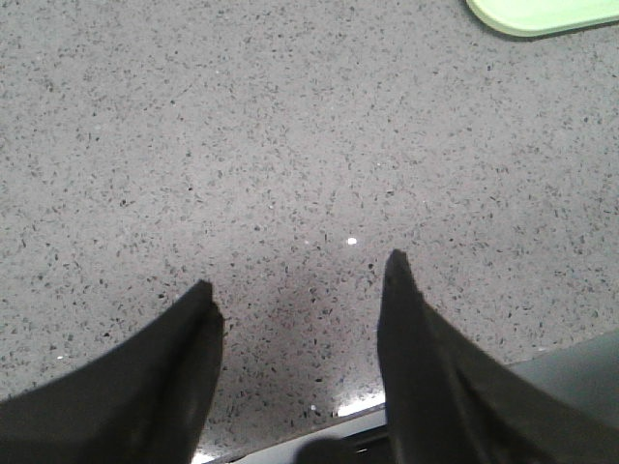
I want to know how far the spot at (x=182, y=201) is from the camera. Approximately 24.3cm.
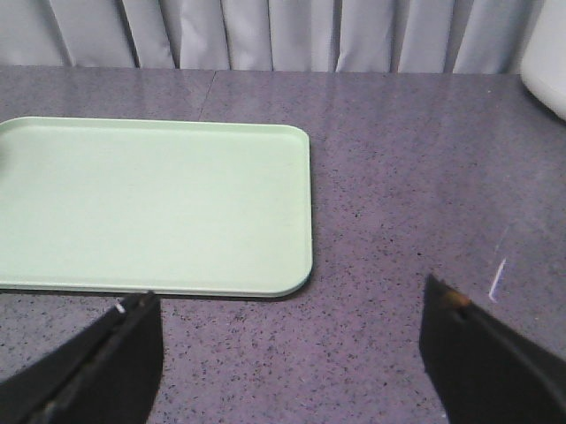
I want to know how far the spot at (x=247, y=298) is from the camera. Approximately 33.9cm.
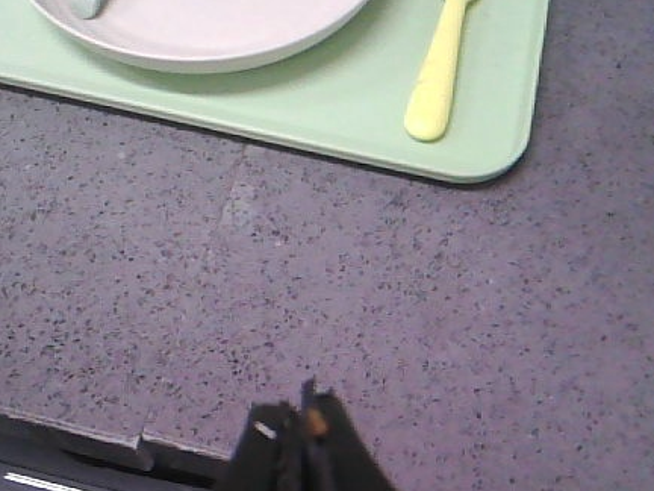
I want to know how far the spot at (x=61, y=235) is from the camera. Approximately 35.3cm.
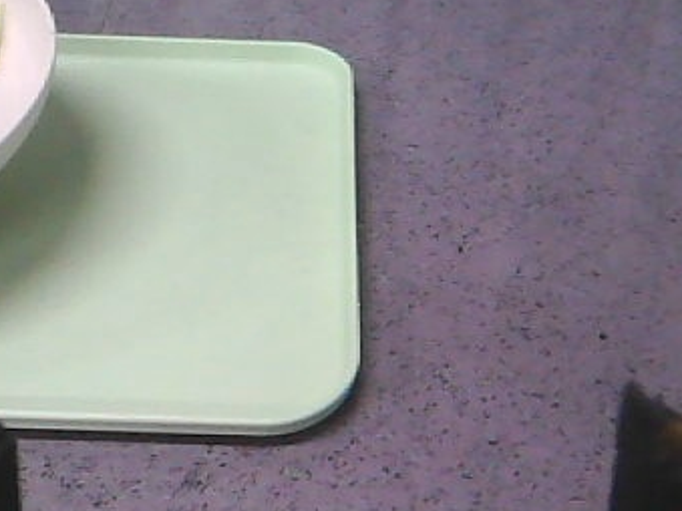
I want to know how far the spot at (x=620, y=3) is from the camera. Approximately 60.3cm.
